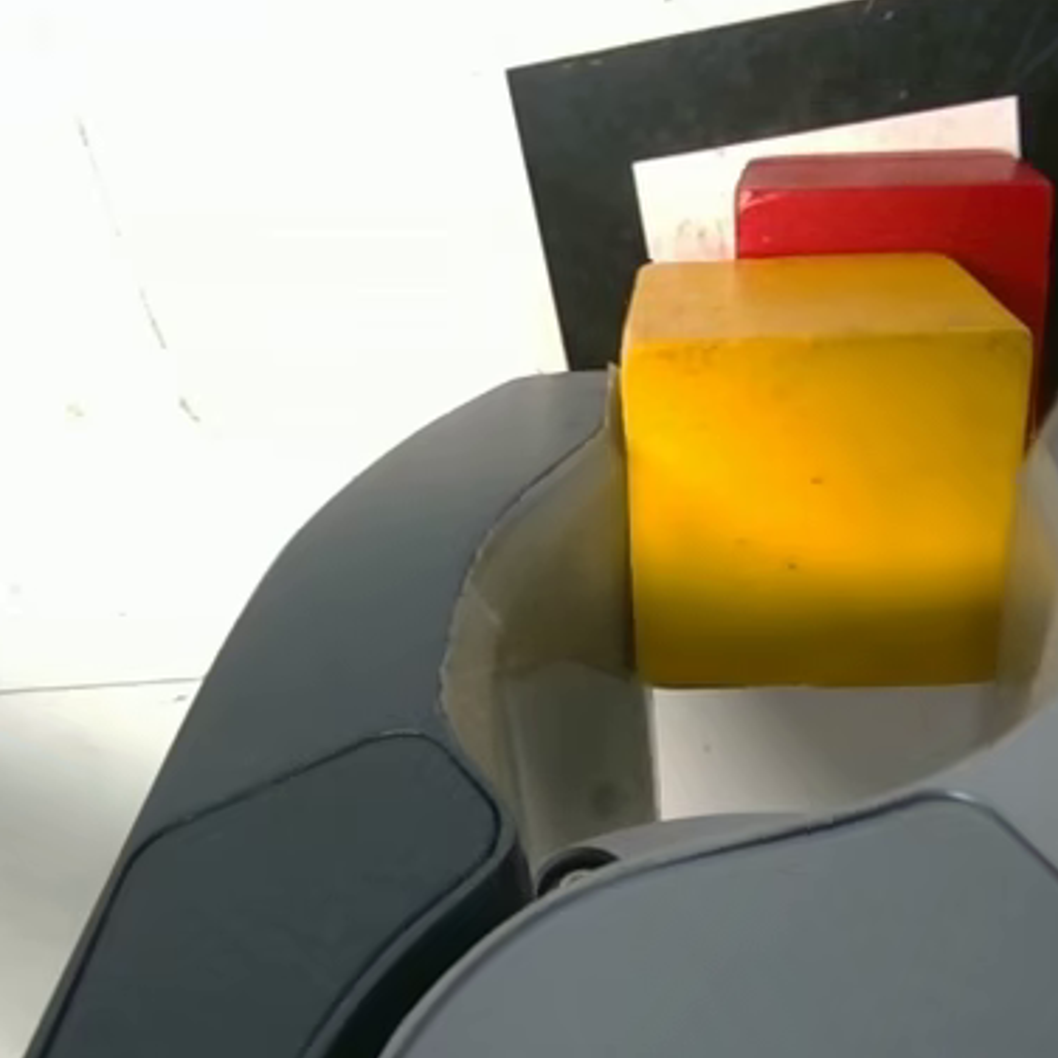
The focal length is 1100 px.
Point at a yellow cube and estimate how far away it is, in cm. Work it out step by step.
Pixel: (825, 412)
Opposite edges: (628, 471), (1014, 471)
Size in pixels = 1014 - 628 = 386 px
True size ≈ 3.6 cm
Depth = focal length × true size / size in pixels = 1100 × 3.6 / 386 = 10.3 cm
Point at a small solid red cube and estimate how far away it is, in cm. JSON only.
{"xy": [974, 209], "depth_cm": 13.7}
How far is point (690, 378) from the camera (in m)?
0.103
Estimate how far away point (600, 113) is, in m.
0.181
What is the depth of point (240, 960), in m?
0.062
